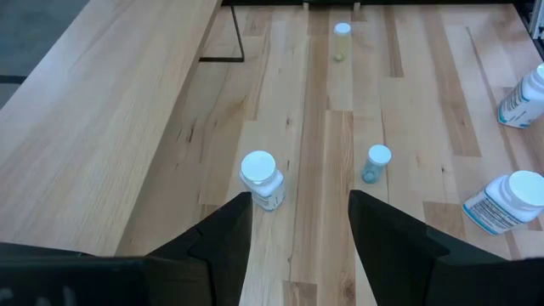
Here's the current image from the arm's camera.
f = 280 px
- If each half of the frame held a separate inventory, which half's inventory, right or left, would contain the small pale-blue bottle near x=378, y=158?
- right
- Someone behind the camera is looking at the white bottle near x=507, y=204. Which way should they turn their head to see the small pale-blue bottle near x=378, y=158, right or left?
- left
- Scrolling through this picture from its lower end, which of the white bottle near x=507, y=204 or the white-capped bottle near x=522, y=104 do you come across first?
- the white bottle
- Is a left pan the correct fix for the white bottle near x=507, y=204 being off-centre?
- no
